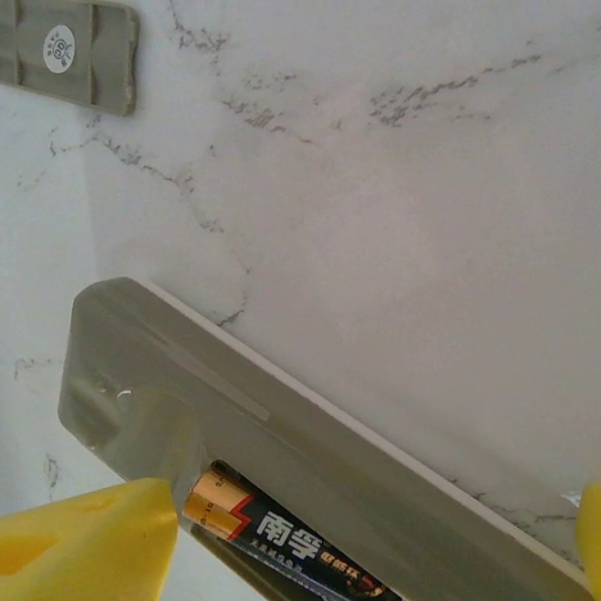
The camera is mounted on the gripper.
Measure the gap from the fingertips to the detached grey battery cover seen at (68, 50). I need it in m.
It's 0.129 metres.

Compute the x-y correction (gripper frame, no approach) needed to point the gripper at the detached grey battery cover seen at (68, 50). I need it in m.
The gripper should go 0.076 metres left and 0.079 metres up.

